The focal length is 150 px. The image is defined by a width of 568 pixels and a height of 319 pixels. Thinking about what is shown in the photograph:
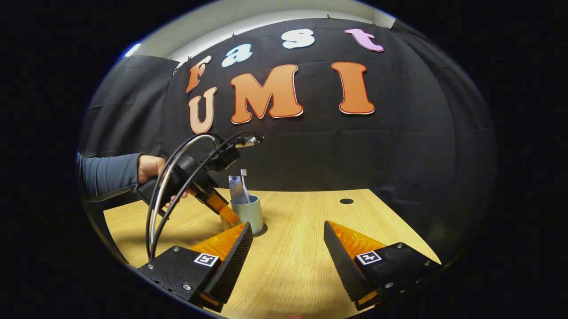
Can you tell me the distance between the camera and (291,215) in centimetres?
44.5

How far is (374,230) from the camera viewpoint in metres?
0.279

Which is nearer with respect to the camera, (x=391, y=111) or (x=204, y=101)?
(x=391, y=111)

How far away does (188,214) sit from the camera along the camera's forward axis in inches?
17.40

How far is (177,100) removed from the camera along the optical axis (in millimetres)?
880

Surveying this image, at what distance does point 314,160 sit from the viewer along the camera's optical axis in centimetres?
63.6

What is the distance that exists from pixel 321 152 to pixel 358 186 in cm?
25.5

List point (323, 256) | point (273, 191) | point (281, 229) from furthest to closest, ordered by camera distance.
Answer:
point (273, 191) > point (281, 229) > point (323, 256)

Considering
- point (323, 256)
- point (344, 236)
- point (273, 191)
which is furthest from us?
point (273, 191)

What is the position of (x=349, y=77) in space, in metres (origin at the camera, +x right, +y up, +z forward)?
(0.293, 0.442, 0.483)

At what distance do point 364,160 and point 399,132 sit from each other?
0.749 ft

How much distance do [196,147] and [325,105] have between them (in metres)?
0.871

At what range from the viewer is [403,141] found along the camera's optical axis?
46.1 centimetres

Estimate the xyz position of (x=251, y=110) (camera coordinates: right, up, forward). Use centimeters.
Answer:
(-17.0, 31.5, 68.3)

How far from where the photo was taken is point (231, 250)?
0.087 metres

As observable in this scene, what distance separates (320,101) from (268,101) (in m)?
0.255

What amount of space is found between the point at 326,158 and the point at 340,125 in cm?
17.9

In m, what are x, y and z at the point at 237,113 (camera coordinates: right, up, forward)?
(-0.261, 0.314, 0.713)

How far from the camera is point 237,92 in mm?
690

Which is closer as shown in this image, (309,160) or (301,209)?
(301,209)

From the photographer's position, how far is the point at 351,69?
1.528 ft

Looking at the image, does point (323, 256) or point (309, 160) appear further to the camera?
point (309, 160)

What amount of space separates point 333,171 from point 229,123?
0.627 m
